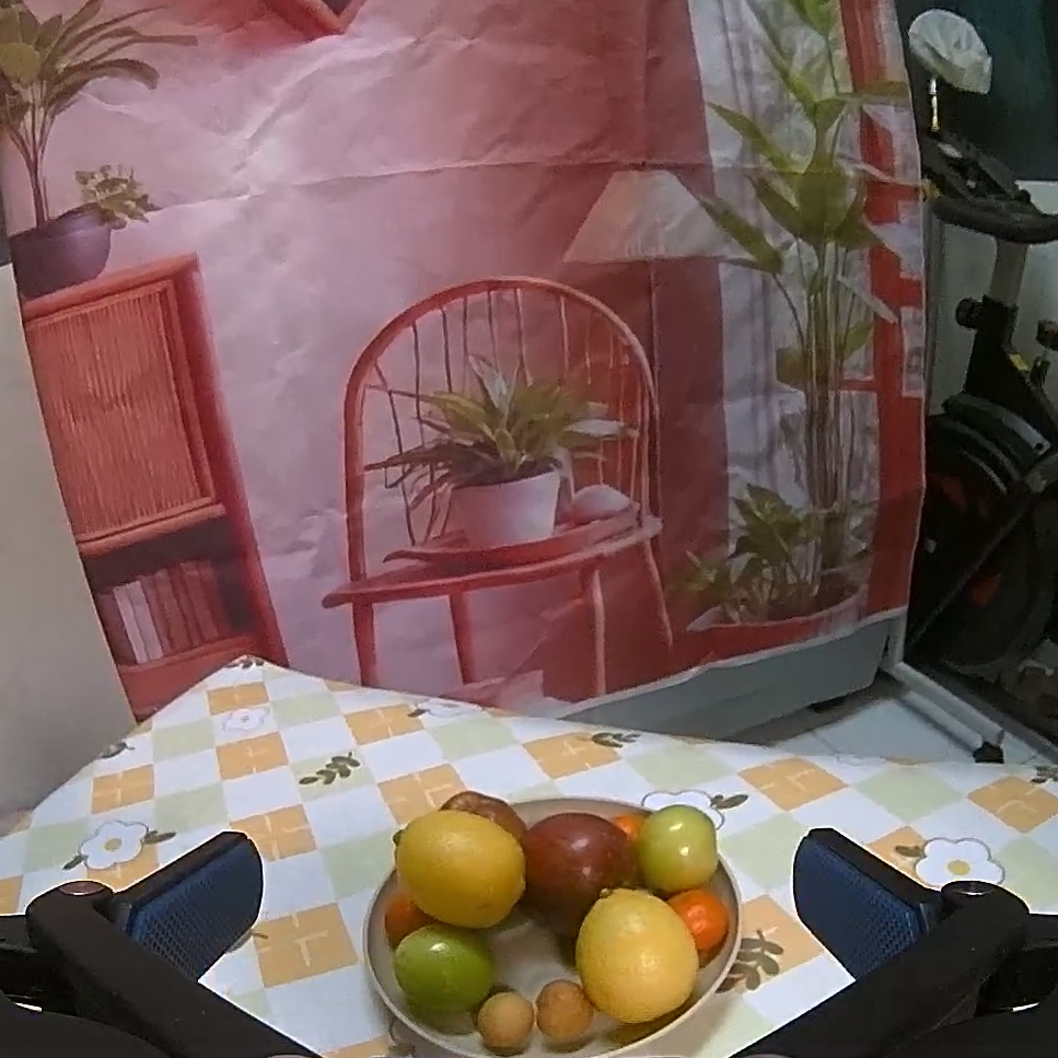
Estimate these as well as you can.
Of the green lime and the pale green apple, how many sit further right in the photo than the pale green apple: one or none? Return JSON. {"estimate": "none"}
If the pale green apple slid into the green lime, which way would the green lime get knocked from the camera's view, right or left? Return JSON. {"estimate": "left"}
